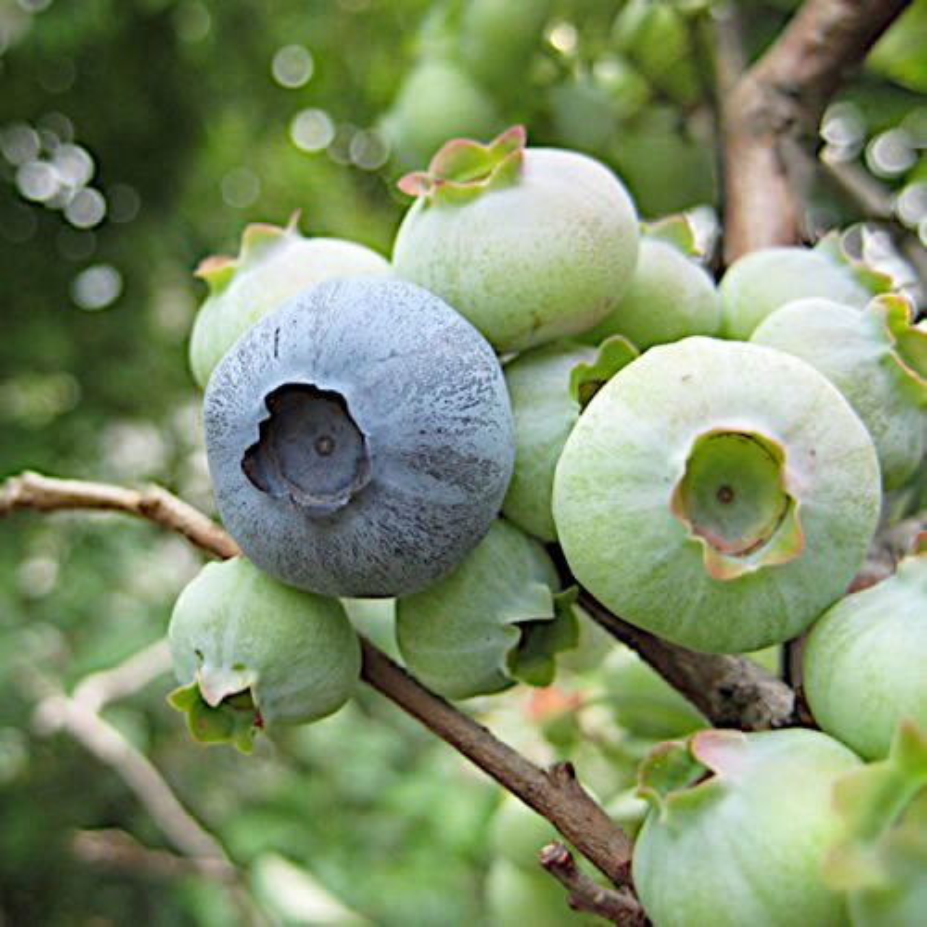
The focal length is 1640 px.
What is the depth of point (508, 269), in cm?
8.4
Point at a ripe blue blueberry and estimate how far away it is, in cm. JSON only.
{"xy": [360, 440], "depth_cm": 7.7}
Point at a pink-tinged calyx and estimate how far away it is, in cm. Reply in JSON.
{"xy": [738, 503], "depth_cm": 7.4}
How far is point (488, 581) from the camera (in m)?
0.084
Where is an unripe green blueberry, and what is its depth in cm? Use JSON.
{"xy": [718, 494], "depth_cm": 7.4}
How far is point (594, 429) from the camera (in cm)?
7.5
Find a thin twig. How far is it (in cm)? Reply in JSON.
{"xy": [508, 768], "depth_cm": 8.0}
